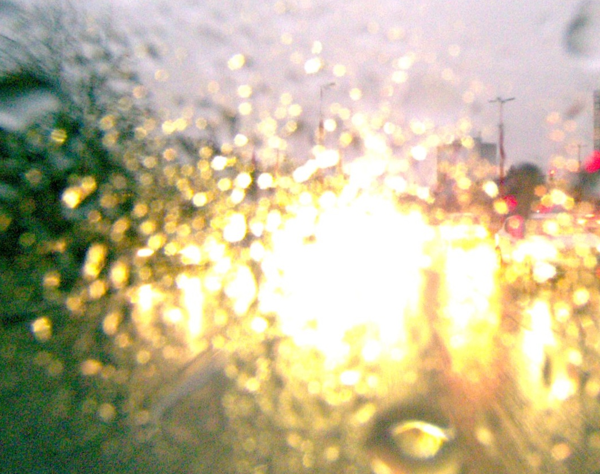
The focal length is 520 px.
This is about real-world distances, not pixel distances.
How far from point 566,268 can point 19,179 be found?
20.6 meters

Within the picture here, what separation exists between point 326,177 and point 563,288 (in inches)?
1300

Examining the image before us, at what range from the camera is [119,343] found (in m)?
7.89

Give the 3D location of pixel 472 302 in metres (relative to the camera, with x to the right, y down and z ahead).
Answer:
(3.32, 1.23, 9.51)

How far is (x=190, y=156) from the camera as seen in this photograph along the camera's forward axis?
73.9 meters

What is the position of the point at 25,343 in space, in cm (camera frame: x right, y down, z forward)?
(-384, 151, 825)

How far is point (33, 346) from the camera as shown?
7.95 meters

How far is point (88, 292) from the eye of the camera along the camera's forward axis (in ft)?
44.7

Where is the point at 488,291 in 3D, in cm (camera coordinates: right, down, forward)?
(405, 115, 1057)

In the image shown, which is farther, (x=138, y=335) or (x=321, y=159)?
(x=321, y=159)

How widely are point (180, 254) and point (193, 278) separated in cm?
82

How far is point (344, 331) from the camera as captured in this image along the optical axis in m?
7.78

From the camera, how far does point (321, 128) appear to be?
4314 cm

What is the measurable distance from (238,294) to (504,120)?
4314 centimetres

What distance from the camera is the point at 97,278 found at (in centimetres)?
1664

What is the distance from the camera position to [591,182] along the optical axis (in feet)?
180

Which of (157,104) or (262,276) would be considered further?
(157,104)

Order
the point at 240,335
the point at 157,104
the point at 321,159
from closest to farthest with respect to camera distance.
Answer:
the point at 240,335 < the point at 157,104 < the point at 321,159

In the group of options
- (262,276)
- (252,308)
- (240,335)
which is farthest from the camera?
(262,276)

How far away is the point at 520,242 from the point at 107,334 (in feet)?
29.9

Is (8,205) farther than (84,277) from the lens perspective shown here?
Yes

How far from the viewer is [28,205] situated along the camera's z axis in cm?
2155

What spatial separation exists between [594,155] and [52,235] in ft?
179
